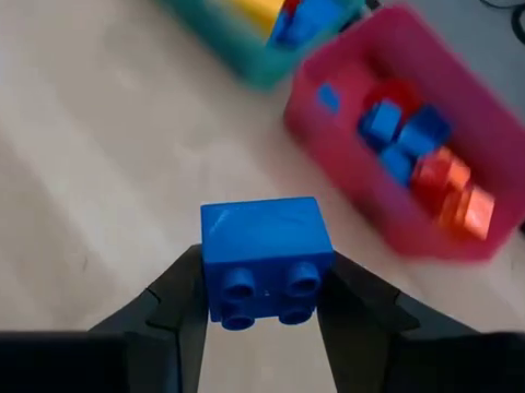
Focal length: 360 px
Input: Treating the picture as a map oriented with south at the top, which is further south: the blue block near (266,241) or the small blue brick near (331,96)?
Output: the small blue brick
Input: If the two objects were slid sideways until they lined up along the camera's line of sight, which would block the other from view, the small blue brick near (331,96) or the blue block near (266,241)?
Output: the blue block
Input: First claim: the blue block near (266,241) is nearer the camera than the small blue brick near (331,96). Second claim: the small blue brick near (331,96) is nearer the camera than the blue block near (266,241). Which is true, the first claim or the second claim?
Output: the first claim
